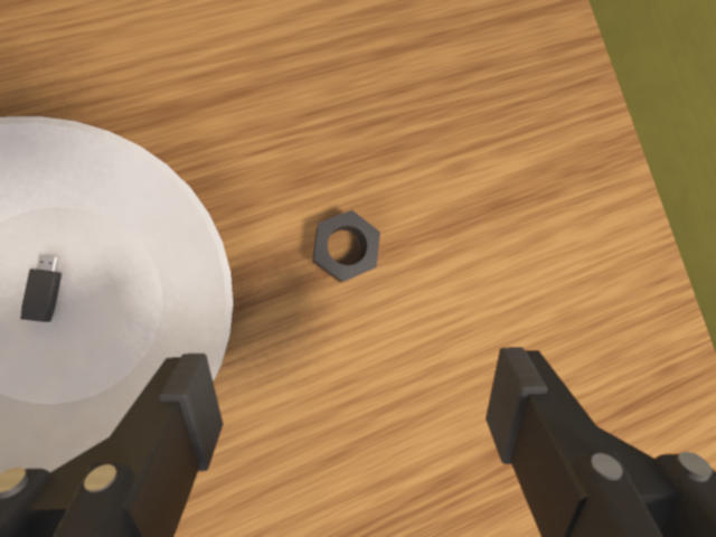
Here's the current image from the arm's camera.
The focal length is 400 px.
Measured at the fingertips, my distance to the plate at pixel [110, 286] is 15.2 cm.
The nut is located 11.4 cm from the end effector's fingertips.
The side-to-side move that centers the gripper on the spot at pixel [289, 199] is 3.4 cm to the left.
Relative to the gripper, the plug is on the left.
